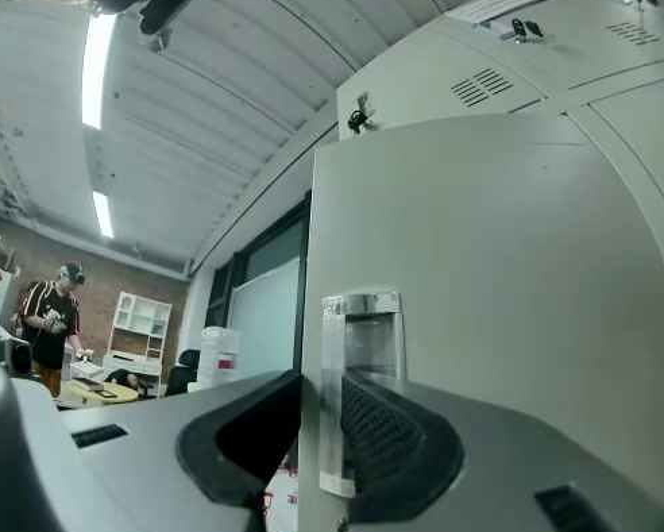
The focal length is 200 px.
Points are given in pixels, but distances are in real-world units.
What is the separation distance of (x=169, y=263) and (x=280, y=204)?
3.08 meters

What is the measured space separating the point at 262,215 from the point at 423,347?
2.27m

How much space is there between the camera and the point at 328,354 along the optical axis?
0.362 feet

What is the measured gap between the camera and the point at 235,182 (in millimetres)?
2022

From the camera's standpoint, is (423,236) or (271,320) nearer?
(423,236)

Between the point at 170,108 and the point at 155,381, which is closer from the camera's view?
the point at 170,108

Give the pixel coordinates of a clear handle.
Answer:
(361, 330)

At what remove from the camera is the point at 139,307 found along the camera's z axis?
281.4 centimetres

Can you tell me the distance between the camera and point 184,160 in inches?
64.72

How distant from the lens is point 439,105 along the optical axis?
0.21m

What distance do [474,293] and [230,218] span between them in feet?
8.77

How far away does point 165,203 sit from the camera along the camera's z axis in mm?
2136

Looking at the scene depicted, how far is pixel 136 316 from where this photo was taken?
2732 mm

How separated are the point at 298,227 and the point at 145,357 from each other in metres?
3.64

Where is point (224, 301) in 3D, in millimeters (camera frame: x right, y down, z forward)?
(-1485, 494, 2602)

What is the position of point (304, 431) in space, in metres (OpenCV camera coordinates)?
(-0.015, 0.095, 0.097)

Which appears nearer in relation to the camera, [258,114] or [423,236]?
[423,236]

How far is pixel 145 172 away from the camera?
65.07 inches
